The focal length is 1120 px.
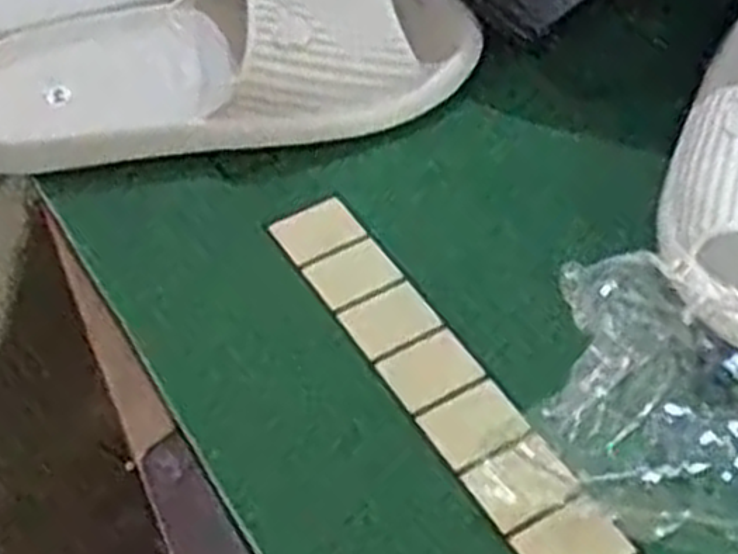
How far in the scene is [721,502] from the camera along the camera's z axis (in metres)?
0.43

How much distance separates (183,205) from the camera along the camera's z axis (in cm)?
53.6

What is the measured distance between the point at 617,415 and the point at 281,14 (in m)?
0.26

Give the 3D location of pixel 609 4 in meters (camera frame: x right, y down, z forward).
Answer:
(0.124, -0.141, 0.581)

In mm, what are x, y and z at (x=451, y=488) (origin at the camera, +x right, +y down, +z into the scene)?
(32, 82, 452)

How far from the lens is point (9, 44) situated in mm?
588

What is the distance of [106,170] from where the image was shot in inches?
21.45

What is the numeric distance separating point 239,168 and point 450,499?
0.20 meters

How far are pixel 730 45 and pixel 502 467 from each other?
281 millimetres

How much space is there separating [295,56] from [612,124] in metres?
0.18

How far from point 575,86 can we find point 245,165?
18.2cm

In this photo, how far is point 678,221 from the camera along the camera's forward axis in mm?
507

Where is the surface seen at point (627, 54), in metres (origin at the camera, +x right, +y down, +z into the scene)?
(0.135, -0.118, 0.596)

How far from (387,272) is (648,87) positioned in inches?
7.55

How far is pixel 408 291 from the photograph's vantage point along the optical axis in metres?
0.52

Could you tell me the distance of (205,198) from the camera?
542mm

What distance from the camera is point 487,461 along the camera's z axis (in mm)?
457

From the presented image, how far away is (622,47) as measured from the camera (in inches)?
23.34
